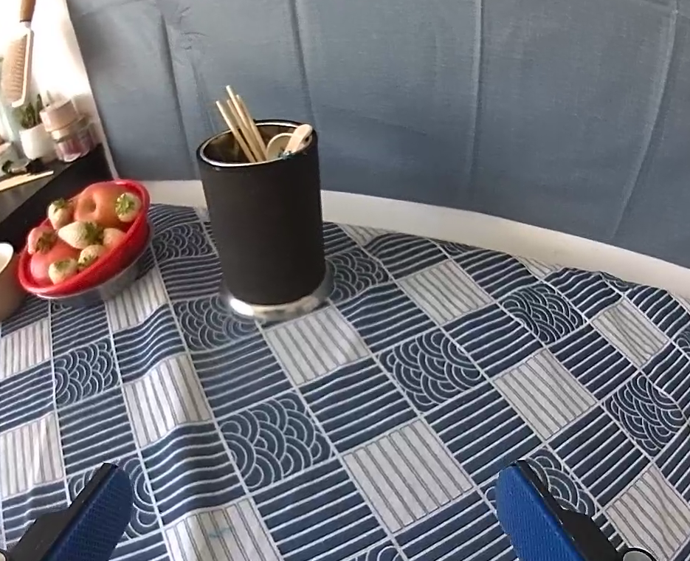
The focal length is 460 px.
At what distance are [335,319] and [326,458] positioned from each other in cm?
14.8

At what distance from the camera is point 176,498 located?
0.949ft

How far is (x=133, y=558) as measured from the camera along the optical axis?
0.25 m

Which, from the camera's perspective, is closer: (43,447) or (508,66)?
(43,447)

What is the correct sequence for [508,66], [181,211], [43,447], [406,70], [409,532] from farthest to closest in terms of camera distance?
[181,211], [406,70], [508,66], [43,447], [409,532]

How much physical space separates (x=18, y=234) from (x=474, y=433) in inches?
25.73

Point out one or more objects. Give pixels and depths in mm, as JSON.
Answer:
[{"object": "black holder", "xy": [267, 222], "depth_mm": 379}, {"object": "spoon", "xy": [299, 139], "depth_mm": 388}, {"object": "bench", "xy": [384, 477], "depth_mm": 309}]

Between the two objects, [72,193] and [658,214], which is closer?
[658,214]

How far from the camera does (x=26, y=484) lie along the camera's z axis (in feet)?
0.95

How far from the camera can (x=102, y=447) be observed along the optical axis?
1.061 feet

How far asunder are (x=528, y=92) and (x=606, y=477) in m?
0.39

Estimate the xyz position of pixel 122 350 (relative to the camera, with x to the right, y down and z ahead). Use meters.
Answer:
(-0.220, 0.066, 0.409)

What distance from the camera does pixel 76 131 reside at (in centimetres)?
63.0

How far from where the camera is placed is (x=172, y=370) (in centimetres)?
37.5

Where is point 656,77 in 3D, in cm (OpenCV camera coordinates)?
(33.4, -22.8, 36.6)

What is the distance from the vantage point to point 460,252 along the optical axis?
20.09 inches

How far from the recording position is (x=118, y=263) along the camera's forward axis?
0.43 metres

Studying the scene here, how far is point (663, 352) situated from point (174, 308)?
517mm
